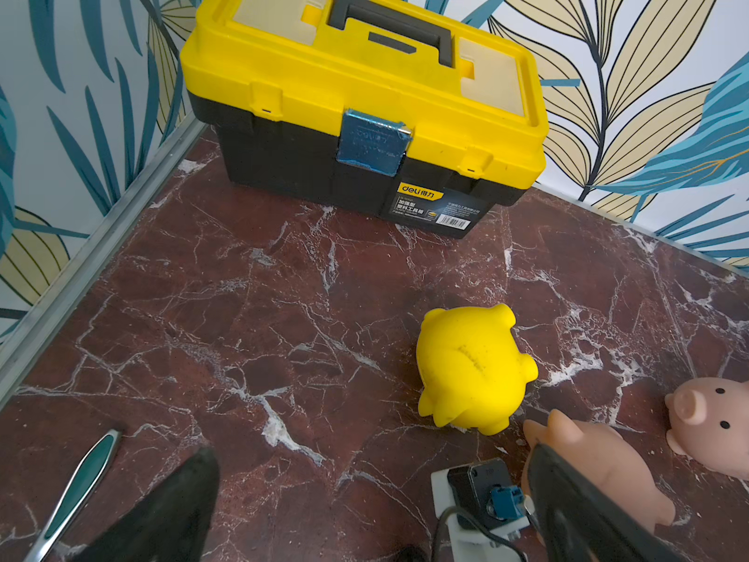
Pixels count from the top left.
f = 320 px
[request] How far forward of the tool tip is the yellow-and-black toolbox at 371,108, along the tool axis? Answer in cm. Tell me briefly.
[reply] The yellow-and-black toolbox at 371,108 is 26.2 cm ahead.
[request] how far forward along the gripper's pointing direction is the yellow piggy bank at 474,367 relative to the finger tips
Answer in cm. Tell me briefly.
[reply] 15.8 cm forward.
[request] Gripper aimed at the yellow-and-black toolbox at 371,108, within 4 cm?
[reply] No
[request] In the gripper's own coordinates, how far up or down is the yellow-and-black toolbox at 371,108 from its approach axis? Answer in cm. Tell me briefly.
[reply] It's 8.9 cm up in the gripper's frame.
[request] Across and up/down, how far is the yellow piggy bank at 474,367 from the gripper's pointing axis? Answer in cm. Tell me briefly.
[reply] Shift 9.3 cm right and 10.6 cm down.
